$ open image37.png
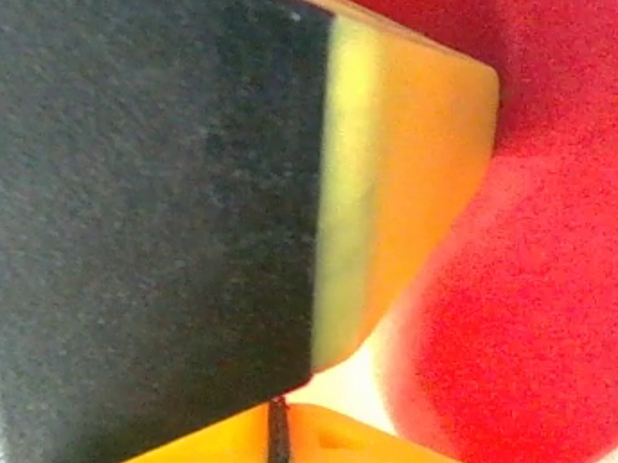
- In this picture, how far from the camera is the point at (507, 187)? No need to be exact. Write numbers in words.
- ten centimetres
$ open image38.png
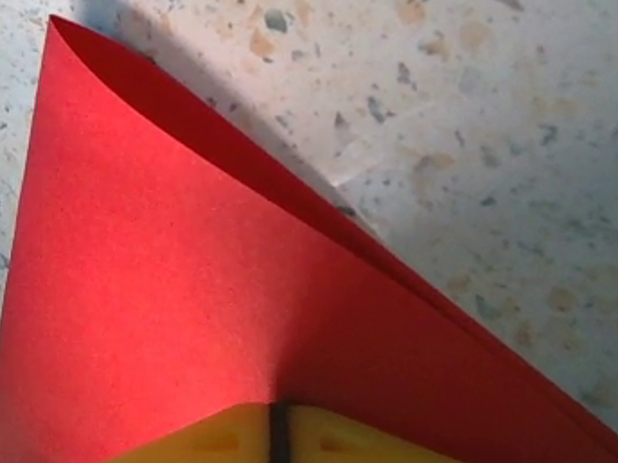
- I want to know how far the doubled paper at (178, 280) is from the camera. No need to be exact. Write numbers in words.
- ten centimetres
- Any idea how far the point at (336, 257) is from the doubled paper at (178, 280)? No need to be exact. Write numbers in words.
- three centimetres
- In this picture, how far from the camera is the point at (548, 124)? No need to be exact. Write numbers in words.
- six centimetres
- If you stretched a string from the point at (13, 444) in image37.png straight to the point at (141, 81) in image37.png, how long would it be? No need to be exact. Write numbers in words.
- four centimetres
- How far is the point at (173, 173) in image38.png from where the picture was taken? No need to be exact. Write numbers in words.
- nine centimetres
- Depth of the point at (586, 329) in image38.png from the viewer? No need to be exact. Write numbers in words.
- seven centimetres
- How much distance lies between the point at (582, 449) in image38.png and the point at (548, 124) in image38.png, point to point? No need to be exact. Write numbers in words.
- three centimetres
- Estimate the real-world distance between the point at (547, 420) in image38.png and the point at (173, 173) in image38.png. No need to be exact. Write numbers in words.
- five centimetres
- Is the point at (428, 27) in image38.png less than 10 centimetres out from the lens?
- yes
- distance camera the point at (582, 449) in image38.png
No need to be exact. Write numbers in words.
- seven centimetres
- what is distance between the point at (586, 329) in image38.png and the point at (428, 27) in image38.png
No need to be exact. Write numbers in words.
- three centimetres
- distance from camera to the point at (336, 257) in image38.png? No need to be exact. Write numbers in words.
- eight centimetres
